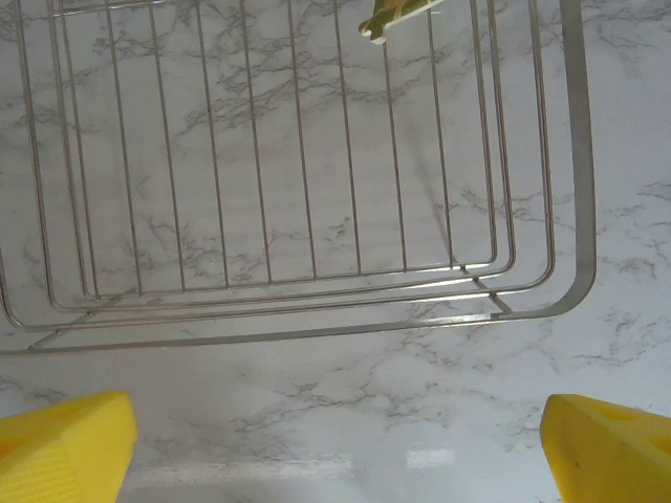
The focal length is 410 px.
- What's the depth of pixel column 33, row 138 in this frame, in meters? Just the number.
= 0.301
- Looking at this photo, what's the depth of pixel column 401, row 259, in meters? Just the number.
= 0.296
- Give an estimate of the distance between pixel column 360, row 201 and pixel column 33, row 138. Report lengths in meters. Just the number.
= 0.245
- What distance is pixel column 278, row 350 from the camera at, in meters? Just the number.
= 0.304
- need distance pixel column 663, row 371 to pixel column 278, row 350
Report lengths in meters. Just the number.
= 0.276
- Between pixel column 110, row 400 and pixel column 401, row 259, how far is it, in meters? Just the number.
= 0.232
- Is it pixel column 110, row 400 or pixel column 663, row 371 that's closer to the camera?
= pixel column 110, row 400
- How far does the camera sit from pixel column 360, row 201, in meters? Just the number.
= 0.296
